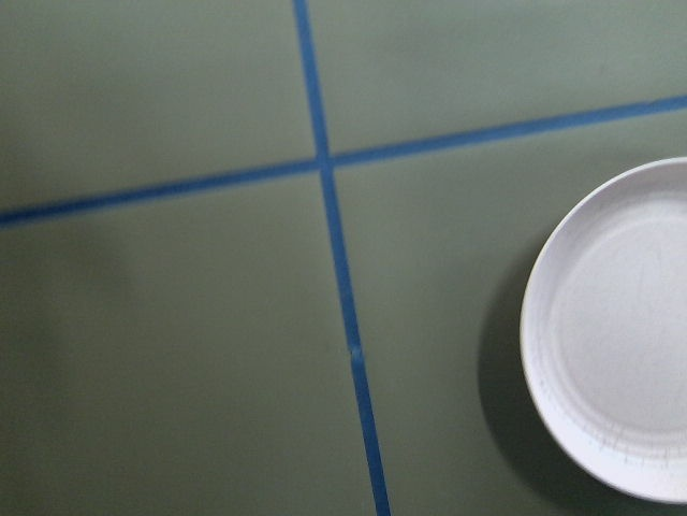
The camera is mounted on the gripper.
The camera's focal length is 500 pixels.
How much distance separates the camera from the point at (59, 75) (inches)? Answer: I'd estimate 14 inches.
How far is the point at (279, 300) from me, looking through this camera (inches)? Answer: Roughly 14 inches from the viewpoint.
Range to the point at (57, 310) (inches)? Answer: It's 14 inches away.
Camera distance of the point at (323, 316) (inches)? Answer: Somewhere near 14 inches.
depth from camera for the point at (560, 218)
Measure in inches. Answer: Close to 14 inches.
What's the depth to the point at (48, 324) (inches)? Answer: 14 inches, roughly.
